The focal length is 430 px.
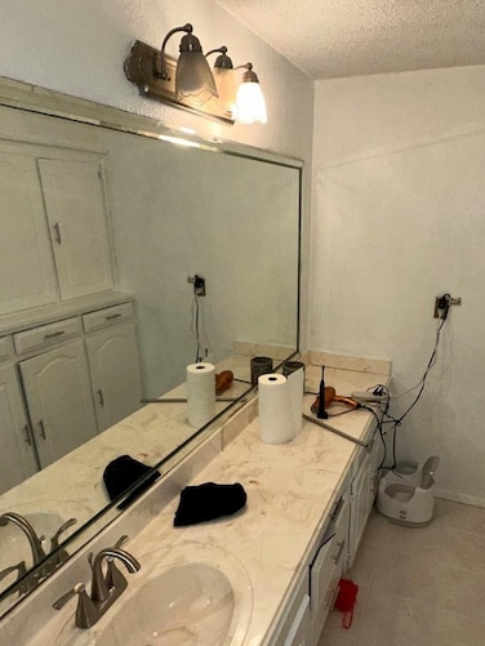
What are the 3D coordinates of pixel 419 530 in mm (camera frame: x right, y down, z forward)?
(975, 1139, 2154)

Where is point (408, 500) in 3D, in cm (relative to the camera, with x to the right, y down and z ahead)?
(92, 98, 218)

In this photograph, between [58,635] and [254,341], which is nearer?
[58,635]

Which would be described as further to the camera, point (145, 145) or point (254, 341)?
point (254, 341)

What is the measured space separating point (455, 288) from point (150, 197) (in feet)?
5.07

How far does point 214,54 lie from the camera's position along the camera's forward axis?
56.6 inches

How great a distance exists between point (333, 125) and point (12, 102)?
168 centimetres

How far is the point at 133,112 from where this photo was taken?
1.15m

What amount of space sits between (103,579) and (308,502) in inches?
24.1

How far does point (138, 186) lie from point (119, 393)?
598 millimetres

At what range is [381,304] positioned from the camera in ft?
7.43

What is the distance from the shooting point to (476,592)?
1761mm

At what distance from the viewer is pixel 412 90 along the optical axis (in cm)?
202

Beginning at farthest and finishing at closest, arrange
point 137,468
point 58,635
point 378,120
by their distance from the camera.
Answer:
point 378,120, point 137,468, point 58,635

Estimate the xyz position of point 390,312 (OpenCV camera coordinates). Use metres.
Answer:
(0.81, -0.05, 2.25)

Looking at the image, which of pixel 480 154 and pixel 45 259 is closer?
pixel 45 259

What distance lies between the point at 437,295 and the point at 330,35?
1.24 m

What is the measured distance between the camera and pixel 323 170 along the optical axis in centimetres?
226

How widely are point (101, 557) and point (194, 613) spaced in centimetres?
32

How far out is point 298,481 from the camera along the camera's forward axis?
1.40 metres

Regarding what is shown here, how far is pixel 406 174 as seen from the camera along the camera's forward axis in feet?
6.87

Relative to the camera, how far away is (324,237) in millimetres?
2325

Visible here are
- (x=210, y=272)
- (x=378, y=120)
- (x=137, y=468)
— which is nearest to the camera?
(x=137, y=468)
